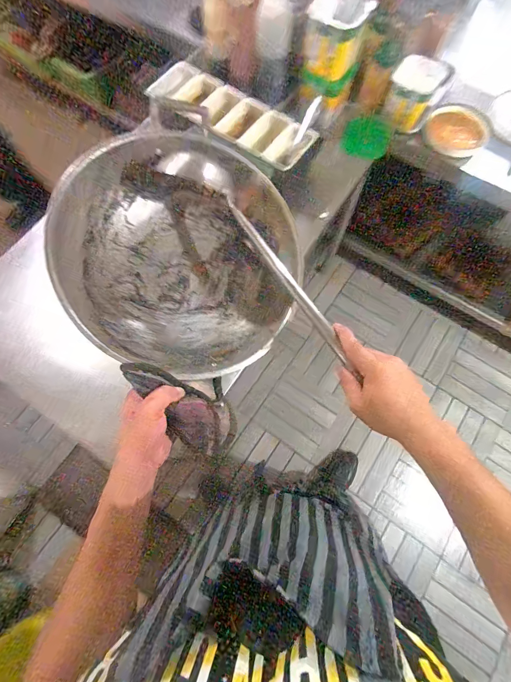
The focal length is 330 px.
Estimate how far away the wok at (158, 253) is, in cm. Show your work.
Opposite edges: (43, 253), (301, 255)
Physical span ≈ 39.8 cm
Span in the image = √((301 - 43)² + (255 - 253)²) = 258 px
Depth = focal length × physical span / span in the image = 330 × 39.8 / 258 = 50.9 cm
